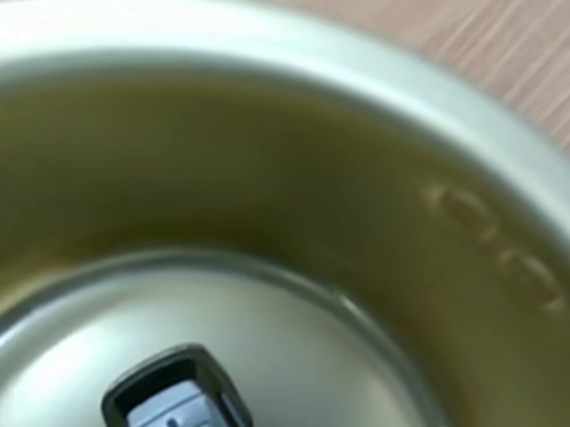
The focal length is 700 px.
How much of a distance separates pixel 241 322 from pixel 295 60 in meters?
0.074

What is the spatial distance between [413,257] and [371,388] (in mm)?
41

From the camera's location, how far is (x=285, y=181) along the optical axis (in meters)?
0.131

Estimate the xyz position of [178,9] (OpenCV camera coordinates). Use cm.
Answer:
(-1.5, -2.9, 10.4)

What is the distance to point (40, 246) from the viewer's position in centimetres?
14.6

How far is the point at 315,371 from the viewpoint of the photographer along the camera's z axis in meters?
0.158

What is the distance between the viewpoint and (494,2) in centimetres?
19.5

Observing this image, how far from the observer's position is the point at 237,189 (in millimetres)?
139

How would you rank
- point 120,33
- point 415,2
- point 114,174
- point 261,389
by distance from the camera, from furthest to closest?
point 415,2 → point 261,389 → point 114,174 → point 120,33

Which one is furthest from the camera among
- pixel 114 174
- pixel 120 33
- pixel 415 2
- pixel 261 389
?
pixel 415 2

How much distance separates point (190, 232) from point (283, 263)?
22mm

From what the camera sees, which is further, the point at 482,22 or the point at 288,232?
the point at 482,22

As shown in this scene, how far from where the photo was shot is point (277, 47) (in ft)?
0.337

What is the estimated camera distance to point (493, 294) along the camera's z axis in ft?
0.390

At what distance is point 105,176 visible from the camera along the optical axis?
5.17 inches

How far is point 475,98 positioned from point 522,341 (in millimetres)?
44

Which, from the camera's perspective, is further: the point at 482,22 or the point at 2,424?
the point at 482,22

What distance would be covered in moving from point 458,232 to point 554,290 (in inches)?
0.73

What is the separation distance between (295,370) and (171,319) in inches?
1.20

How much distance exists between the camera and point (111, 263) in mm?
159

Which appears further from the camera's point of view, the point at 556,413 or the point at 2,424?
the point at 2,424

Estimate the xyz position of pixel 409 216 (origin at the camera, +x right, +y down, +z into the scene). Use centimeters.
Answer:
(2.2, 0.1, 12.1)

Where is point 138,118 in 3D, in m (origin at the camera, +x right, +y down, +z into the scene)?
(-0.023, -0.015, 0.115)
